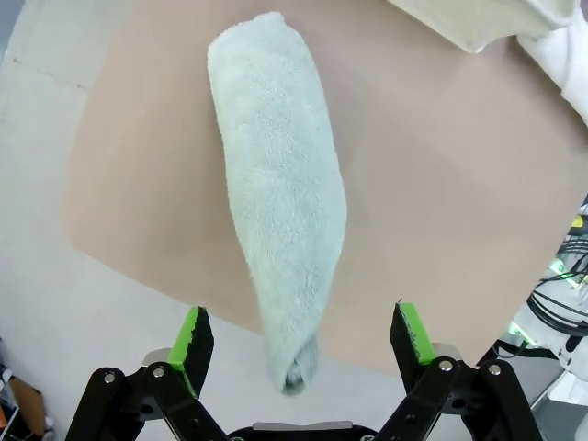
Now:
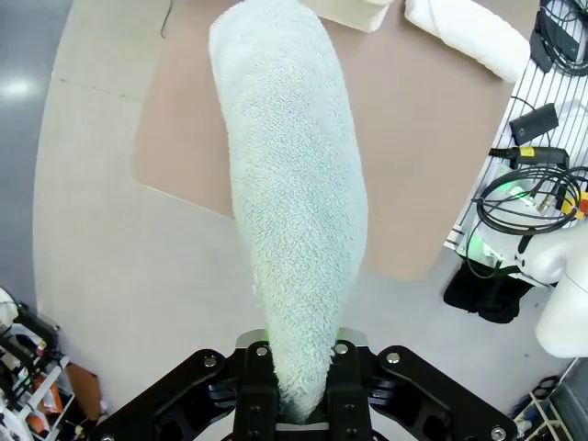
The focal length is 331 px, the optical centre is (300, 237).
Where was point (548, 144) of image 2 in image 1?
out of view
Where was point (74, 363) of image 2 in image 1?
[18, 377]
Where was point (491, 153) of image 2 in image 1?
hidden
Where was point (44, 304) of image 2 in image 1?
out of view
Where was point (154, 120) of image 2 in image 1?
[94, 147]
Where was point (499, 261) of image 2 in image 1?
[525, 342]
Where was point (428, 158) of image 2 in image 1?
[506, 245]
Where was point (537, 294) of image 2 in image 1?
hidden
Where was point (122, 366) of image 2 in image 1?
[67, 386]
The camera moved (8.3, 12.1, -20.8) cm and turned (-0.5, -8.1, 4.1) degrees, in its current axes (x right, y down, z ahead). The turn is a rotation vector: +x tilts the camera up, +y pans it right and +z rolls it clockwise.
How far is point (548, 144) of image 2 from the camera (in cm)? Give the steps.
Match in image 1: out of view, so can't triangulate
Depth ≈ 62.5 cm
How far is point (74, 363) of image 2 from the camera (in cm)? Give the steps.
Match in image 1: (18, 377)
Lens distortion: too large to triangulate
Depth ≈ 201.9 cm
